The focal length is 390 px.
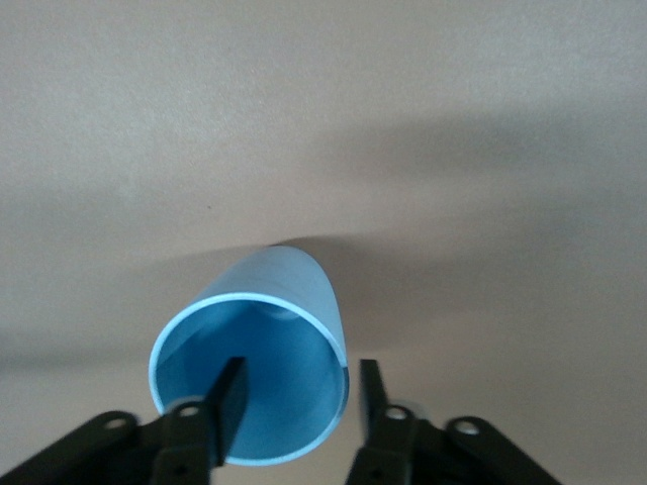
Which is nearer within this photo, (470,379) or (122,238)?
(122,238)

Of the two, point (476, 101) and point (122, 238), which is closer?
point (476, 101)

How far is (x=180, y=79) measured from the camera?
0.219 meters

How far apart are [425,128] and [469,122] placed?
25 mm

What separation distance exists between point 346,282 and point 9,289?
0.733 ft

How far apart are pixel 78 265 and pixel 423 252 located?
0.727ft

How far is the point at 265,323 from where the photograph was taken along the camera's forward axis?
24.9cm

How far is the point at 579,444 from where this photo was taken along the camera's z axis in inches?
11.12

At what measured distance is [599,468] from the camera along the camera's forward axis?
0.288m

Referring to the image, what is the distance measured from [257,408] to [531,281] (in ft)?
0.602

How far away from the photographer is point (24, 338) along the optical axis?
0.269m

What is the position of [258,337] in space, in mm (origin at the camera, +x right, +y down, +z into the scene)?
(-41, 55, 234)

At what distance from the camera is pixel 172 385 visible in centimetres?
16.2

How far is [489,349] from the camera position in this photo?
26.3 cm

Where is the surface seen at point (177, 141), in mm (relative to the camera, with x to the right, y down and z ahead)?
(-88, -62, 229)

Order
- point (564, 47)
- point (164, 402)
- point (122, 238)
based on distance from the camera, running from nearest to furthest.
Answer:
point (164, 402), point (564, 47), point (122, 238)

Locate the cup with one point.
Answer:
[273,304]

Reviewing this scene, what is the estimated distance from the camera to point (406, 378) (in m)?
0.270
